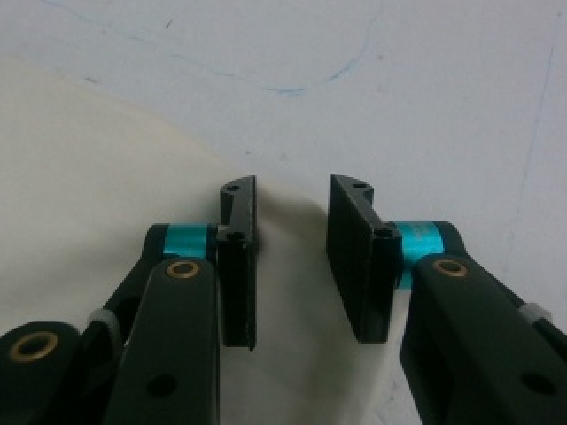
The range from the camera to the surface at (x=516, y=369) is 2.1 in.
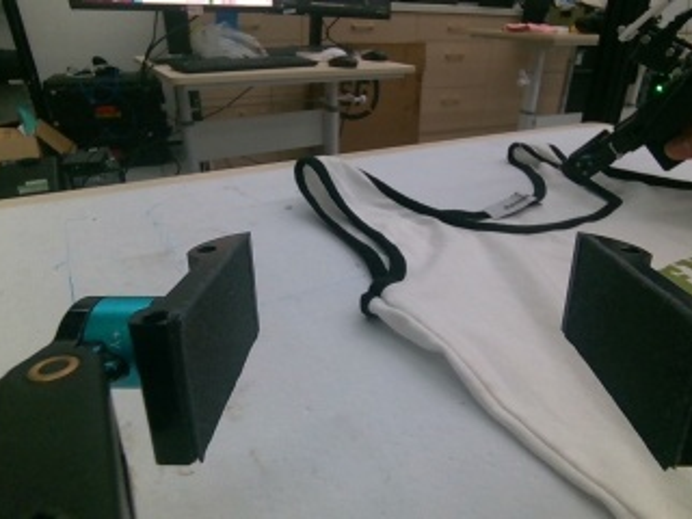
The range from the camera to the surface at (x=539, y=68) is 81.8 in.
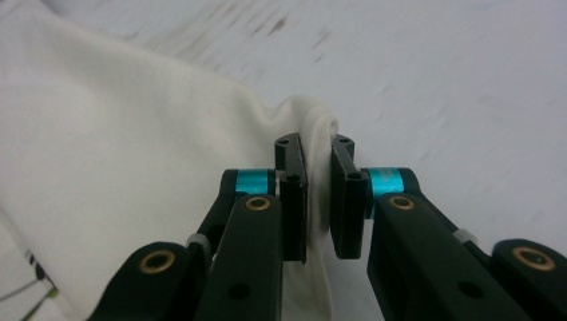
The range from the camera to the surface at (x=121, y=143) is 5.6 in.
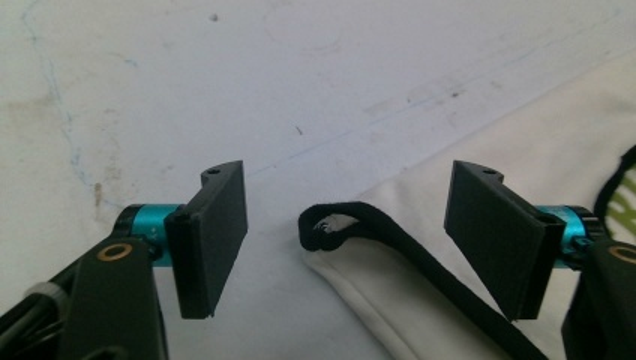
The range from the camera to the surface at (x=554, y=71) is 8.4 in.
